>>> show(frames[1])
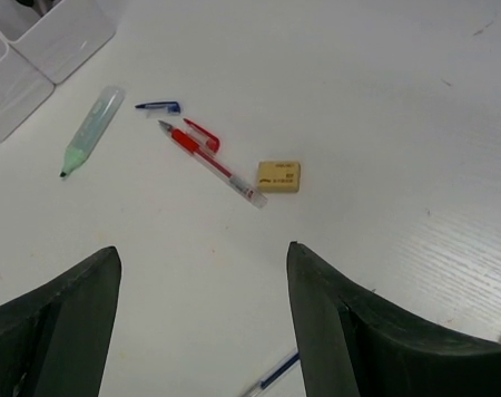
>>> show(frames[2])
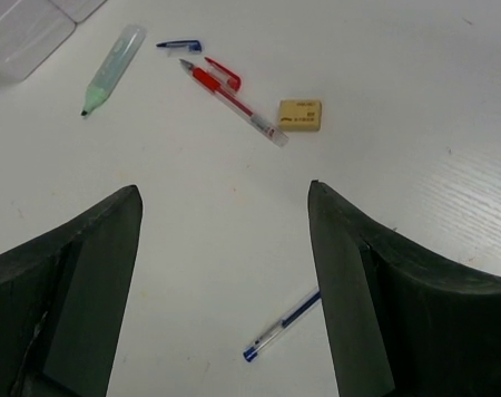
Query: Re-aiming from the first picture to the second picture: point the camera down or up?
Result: Down
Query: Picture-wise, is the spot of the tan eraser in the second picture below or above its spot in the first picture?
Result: Above
